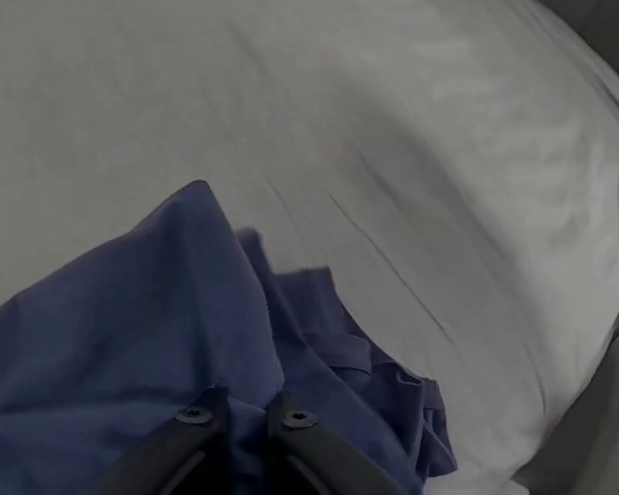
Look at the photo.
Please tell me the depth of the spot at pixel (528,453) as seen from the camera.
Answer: Approx. 20.8 centimeters.
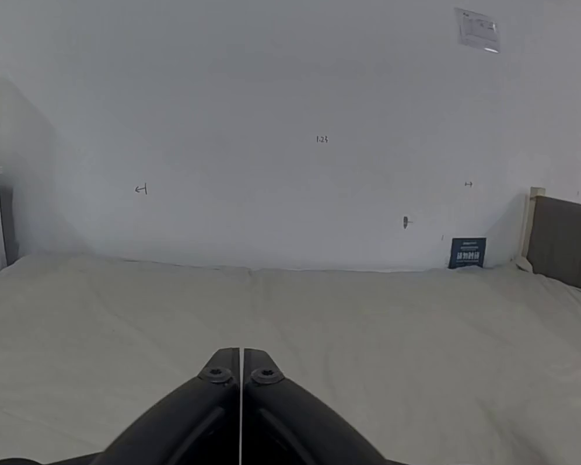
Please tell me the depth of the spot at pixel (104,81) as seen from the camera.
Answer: Approx. 100.1 centimeters.
